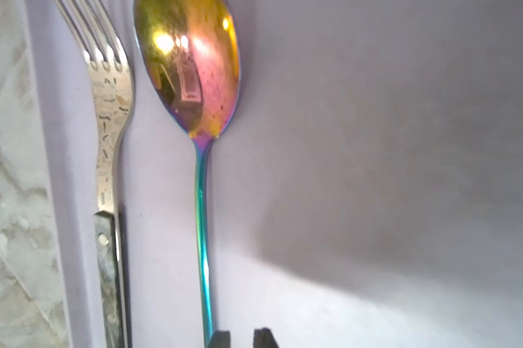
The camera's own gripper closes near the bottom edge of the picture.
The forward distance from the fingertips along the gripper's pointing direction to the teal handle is 0.040 m.
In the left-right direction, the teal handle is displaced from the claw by 0.016 m to the left.
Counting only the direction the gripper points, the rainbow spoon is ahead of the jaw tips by 0.032 m.
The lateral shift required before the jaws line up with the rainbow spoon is 0.019 m to the left.
